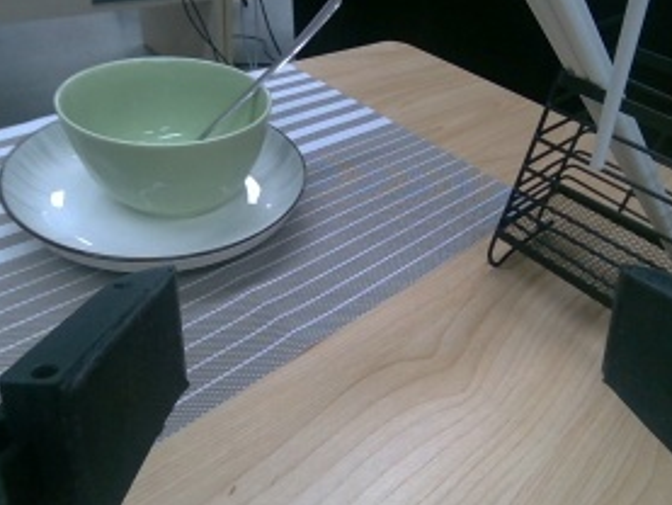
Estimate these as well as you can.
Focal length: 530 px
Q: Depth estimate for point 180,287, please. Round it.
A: 30 cm.
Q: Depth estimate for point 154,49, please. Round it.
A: 196 cm.
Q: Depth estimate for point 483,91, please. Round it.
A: 55 cm.
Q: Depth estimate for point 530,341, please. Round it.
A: 29 cm.
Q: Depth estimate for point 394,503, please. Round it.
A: 22 cm.
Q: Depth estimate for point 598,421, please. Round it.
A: 26 cm.
